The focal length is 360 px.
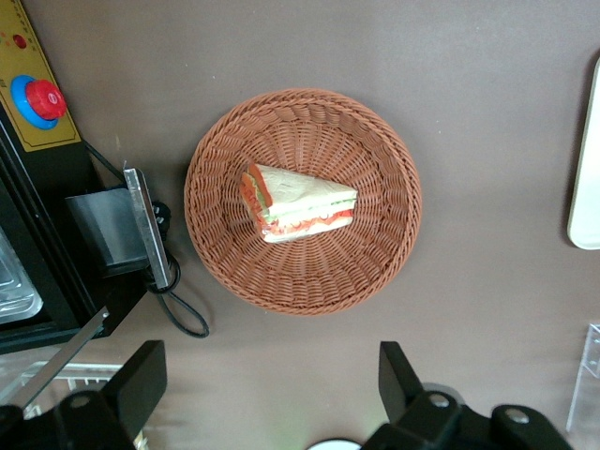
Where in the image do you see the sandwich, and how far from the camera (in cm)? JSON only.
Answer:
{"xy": [300, 203], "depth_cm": 38.9}

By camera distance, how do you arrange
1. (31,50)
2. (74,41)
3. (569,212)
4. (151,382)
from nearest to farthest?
(151,382) → (31,50) → (74,41) → (569,212)

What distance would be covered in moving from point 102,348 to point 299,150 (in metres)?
0.48

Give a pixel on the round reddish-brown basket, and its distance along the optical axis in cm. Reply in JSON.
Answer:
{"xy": [225, 253], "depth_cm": 50.2}

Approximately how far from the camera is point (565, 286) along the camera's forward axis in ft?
1.76

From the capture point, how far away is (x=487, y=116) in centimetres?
45.4

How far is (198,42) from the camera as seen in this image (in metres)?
0.44

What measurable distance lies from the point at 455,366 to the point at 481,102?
0.41m

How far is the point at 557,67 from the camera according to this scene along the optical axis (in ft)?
1.41

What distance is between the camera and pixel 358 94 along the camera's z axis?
0.45m

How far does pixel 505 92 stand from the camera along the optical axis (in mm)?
443

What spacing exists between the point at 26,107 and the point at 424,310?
22.47 inches

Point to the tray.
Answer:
[586, 187]

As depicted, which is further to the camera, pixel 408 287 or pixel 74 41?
pixel 408 287

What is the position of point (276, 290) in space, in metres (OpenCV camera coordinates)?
(-0.038, 0.086, 0.518)

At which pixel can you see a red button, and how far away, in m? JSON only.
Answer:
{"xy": [36, 98], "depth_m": 0.384}

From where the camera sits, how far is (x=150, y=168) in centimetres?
49.5

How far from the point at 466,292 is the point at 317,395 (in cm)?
30.6

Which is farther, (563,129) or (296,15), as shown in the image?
(563,129)

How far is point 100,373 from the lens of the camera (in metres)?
0.63

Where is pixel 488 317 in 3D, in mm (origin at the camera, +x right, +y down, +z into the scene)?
(289, 135, 561)
